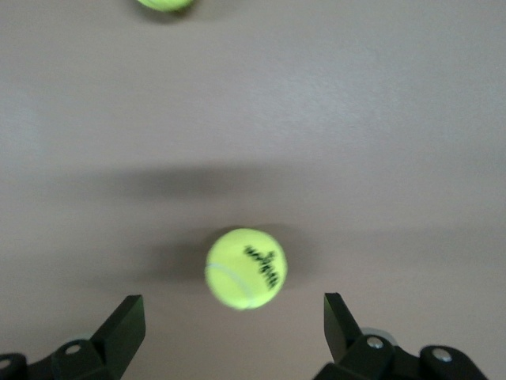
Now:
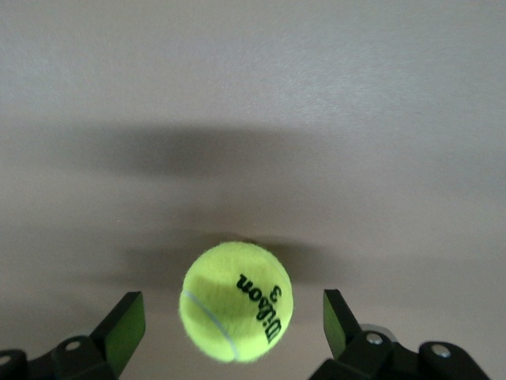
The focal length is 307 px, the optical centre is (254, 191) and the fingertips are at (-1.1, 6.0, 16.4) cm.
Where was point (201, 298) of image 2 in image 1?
[221, 265]
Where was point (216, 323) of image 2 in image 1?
[233, 279]
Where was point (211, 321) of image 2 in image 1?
[230, 279]
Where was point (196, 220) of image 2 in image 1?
[206, 222]
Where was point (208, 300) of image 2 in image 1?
[226, 265]
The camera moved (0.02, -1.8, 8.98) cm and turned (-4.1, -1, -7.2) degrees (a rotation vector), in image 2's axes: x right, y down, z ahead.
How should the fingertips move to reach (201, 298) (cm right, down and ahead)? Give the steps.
Same point in image 1: (221, 265)
Lens distortion: small
With the camera's turn undone = (221, 265) rotated by (4.1, 1, 7.2) degrees = (219, 238)
Shift in y = 238 - 298 = -60 px
Pixels from centre = 238 - 191 = 47 px
Depth = (focal length * move down - pixels from centre * move ahead) / shift = (307 * (-1.8) - 47 * 8.98) / (-60) = (-552.6 - 422.06) / (-60) = -974.66 / (-60) = 16.2 cm
Right of the camera = (x - centre x) * depth / focal length = (201 - 254) * 16.2 / 307 = -2.8 cm
Down from the camera = (y - centre y) * depth / focal length = (298 - 191) * 16.2 / 307 = 5.6 cm
Offset = (right, down, depth) - fingertips = (-2.8, 5.6, 16.2) - (-1.1, 6.0, 16.4) = (-1.7, -0.4, -0.2) cm
Would closing now pinch that exact spot? yes
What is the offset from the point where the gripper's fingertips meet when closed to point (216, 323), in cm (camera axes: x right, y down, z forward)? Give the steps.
Same point in image 1: (233, 279)
Lens distortion: small
With the camera's turn undone = (233, 279) rotated by (4.1, 1, 7.2) degrees = (229, 253)
Shift in y = 253 - 323 = -70 px
Pixels from centre = 253 - 191 = 62 px
Depth = (focal length * move down - pixels from centre * move ahead) / shift = (307 * (-1.8) - 62 * 8.98) / (-70) = (-552.6 - 556.76) / (-70) = -1109.36 / (-70) = 15.8 cm
Right of the camera = (x - centre x) * depth / focal length = (216 - 254) * 15.8 / 307 = -2.0 cm
Down from the camera = (y - centre y) * depth / focal length = (323 - 191) * 15.8 / 307 = 6.8 cm
Offset = (right, down, depth) - fingertips = (-2.0, 6.8, 15.8) - (-1.1, 6.0, 16.4) = (-0.9, 0.8, -0.6) cm
Would closing now pinch that exact spot? yes
